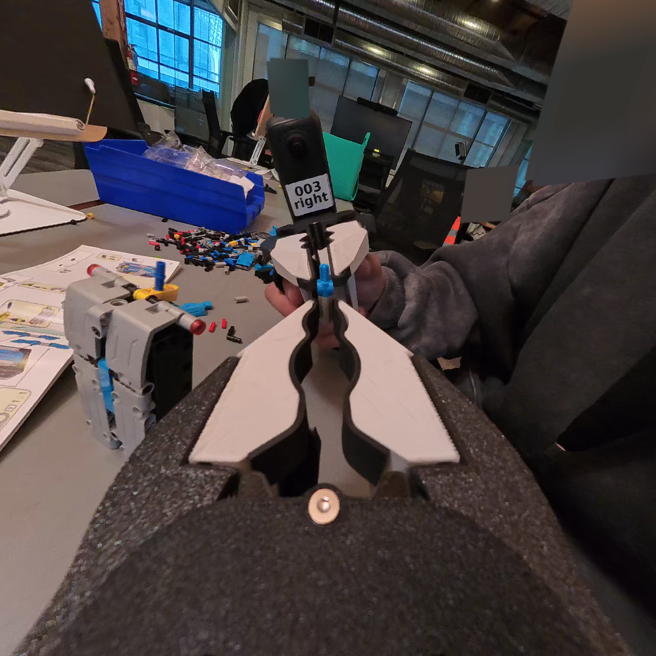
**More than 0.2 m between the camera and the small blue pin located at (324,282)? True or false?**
False

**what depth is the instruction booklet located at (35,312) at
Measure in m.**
The instruction booklet located at (35,312) sits 0.25 m from the camera.

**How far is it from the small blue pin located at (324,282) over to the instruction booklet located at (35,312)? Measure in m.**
Measured in 3D, the distance from the small blue pin located at (324,282) to the instruction booklet located at (35,312) is 0.29 m.

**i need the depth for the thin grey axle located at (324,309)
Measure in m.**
The camera sees the thin grey axle located at (324,309) at a depth of 0.14 m.

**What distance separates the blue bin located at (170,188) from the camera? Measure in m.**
From the lens, the blue bin located at (170,188) is about 0.52 m away.

